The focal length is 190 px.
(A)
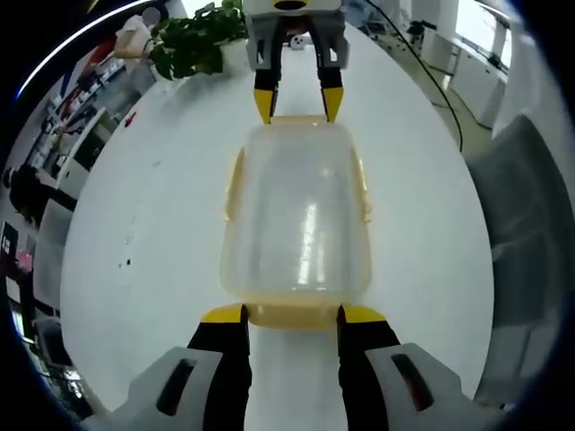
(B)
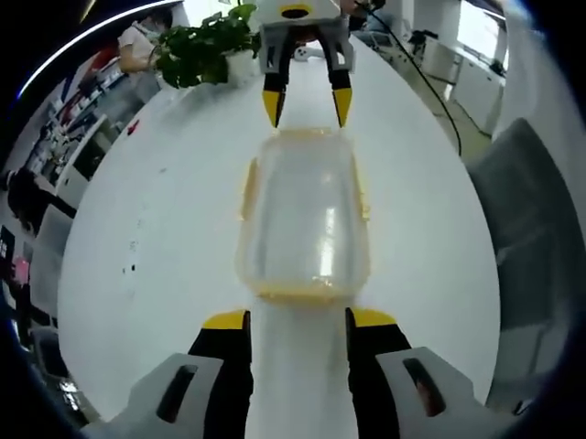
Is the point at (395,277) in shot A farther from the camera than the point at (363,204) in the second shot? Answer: nope
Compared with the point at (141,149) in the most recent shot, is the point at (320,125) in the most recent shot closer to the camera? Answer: yep
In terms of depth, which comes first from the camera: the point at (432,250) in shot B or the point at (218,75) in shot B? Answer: the point at (432,250) in shot B
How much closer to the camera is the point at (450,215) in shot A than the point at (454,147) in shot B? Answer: 8.0 cm
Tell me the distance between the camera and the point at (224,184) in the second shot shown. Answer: 28.7 cm
